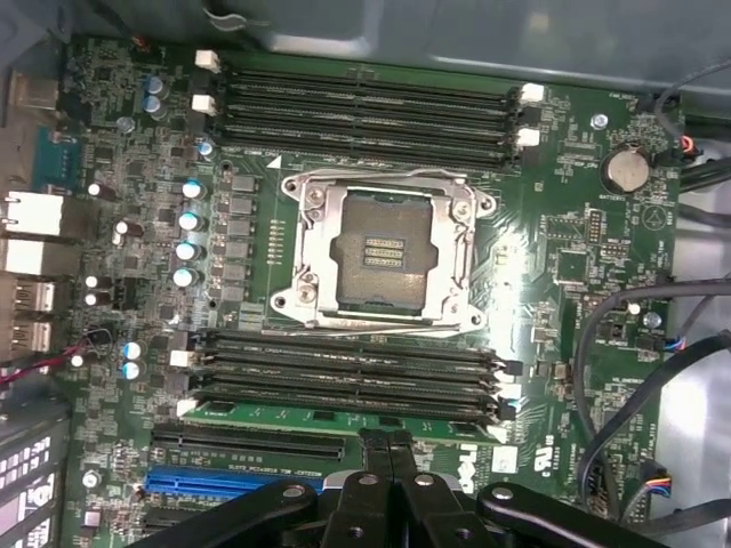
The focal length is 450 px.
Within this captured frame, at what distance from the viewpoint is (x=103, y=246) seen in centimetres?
21.7

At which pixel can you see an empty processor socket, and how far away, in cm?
(383, 244), 21.7 cm

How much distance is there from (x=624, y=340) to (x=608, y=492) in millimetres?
74

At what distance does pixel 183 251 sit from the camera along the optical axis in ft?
0.689

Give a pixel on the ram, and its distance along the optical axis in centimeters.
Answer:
(344, 421), 20.0 centimeters

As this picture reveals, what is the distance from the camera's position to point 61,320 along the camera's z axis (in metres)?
0.209

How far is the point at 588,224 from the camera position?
22.2cm

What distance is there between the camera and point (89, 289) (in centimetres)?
20.9

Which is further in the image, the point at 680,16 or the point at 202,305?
the point at 202,305

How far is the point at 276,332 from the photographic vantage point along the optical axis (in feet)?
0.714

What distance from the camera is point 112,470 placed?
21.7 cm

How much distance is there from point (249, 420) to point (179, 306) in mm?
69

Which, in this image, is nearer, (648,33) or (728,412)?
(648,33)

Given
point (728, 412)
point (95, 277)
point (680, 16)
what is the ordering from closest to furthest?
point (680, 16) → point (95, 277) → point (728, 412)

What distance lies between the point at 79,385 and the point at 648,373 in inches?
11.02

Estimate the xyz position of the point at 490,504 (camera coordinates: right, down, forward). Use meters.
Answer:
(0.027, 0.049, 0.097)

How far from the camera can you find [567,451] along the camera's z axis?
0.221m

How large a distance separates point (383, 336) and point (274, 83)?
132 millimetres

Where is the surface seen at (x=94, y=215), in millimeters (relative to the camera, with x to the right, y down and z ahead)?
(-129, -31, 213)
